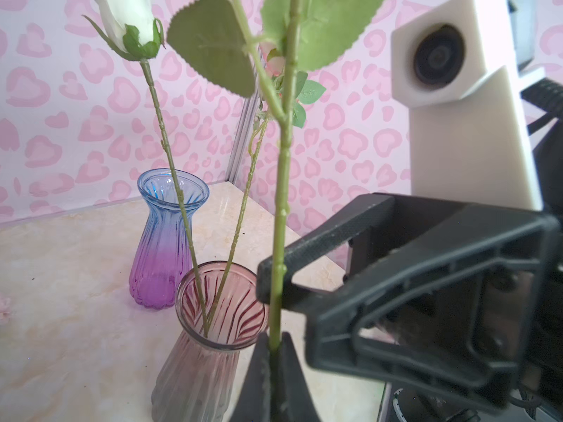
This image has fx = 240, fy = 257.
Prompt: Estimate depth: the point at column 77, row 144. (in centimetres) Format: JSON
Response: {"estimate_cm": 49.1}

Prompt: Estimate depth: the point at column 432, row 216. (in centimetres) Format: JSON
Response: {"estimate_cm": 10.7}

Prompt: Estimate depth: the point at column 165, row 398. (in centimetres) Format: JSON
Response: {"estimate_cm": 28.3}

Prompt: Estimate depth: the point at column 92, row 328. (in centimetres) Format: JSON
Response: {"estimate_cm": 35.6}

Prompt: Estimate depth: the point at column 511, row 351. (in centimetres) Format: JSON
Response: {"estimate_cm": 8.1}

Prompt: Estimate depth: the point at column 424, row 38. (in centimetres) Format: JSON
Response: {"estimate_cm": 9.5}

